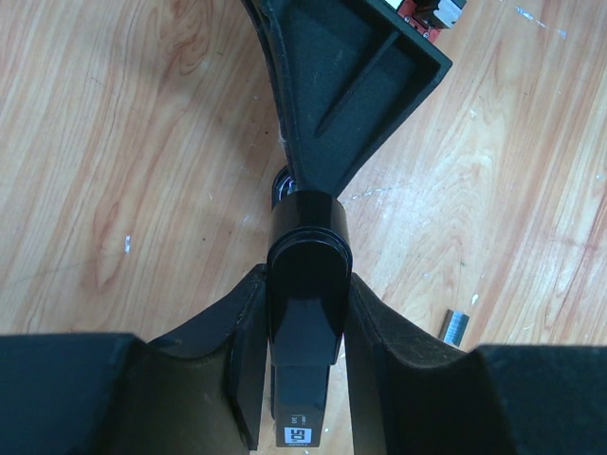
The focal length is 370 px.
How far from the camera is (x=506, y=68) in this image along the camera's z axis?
0.242 m

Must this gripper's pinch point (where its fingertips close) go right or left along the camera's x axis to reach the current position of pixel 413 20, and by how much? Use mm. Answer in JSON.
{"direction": "right", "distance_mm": 41}

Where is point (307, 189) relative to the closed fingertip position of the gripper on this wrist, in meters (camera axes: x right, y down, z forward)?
(0.000, -0.036, 0.005)

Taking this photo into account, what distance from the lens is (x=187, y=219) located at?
20.8cm

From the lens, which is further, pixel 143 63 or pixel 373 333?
pixel 143 63

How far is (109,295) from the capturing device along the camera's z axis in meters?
0.202

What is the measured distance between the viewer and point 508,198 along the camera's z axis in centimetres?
24.8

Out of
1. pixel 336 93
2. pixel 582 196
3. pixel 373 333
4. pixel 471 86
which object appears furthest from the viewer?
pixel 582 196

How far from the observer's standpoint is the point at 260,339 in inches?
4.48

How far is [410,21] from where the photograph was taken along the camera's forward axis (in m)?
0.140

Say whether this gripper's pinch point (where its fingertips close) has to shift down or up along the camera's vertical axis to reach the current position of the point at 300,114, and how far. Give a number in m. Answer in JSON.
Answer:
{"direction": "up", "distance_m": 0.064}

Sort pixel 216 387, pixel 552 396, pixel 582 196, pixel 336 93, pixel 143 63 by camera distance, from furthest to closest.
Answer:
1. pixel 582 196
2. pixel 143 63
3. pixel 336 93
4. pixel 216 387
5. pixel 552 396

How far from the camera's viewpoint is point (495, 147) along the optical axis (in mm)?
244

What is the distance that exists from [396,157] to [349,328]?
0.444 ft

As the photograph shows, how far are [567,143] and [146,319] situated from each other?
11.68 inches

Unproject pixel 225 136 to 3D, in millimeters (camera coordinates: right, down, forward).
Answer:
(-48, -53, 210)

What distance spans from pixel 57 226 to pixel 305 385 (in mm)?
154

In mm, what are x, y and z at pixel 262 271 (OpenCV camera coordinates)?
(-18, 15, 138)

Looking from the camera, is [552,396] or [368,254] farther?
[368,254]

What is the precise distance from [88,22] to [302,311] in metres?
0.191

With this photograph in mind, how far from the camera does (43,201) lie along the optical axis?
0.634 ft

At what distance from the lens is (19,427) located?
29 millimetres

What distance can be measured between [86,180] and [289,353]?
0.146 metres

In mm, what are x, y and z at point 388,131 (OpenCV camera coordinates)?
(31, -39, 146)

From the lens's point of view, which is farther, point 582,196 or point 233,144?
point 582,196

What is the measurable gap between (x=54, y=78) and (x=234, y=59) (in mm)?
94

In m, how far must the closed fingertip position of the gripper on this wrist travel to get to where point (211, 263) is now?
0.084
